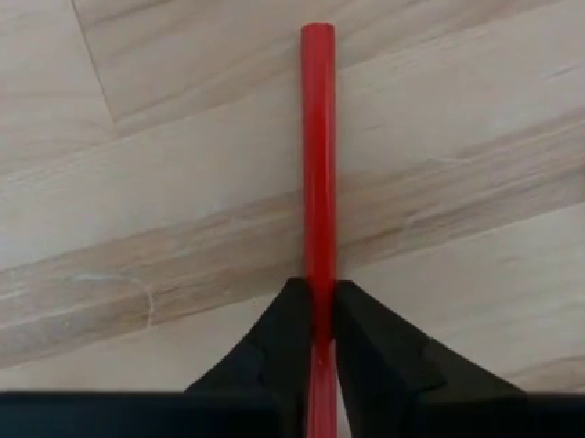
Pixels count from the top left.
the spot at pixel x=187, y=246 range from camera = 9.8 cm.
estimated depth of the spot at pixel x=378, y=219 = 9.7 cm.
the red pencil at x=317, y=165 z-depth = 9.1 cm.
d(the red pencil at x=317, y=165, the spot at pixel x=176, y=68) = 3.5 cm.
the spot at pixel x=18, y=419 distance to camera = 3.4 cm.
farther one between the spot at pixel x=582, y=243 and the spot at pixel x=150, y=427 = The spot at pixel x=582, y=243.
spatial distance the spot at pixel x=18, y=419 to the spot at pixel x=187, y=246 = 6.4 cm.
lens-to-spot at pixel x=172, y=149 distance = 9.3 cm.
